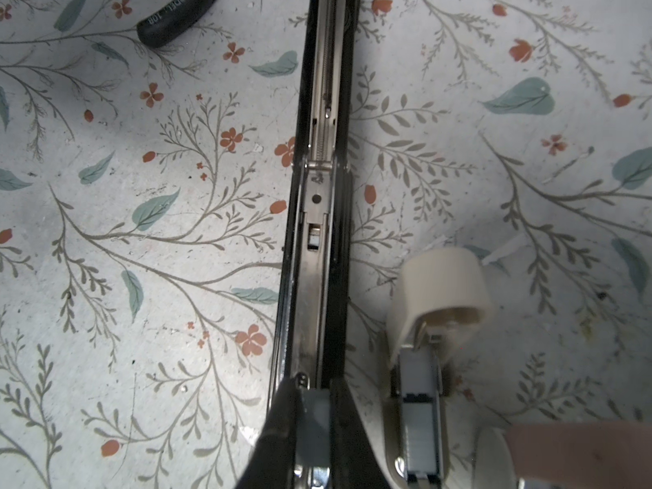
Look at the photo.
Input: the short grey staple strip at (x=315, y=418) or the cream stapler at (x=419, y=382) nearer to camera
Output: the short grey staple strip
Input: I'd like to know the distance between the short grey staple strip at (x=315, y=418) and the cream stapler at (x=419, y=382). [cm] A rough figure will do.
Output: 5 centimetres
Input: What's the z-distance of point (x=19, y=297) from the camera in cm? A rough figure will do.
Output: 15 centimetres
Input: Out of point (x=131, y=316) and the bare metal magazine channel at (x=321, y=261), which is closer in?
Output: the bare metal magazine channel at (x=321, y=261)
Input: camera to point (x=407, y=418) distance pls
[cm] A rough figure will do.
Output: 12 centimetres
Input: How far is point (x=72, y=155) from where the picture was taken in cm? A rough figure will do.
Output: 16 centimetres
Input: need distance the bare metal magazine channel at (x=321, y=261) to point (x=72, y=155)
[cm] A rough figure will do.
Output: 17 centimetres
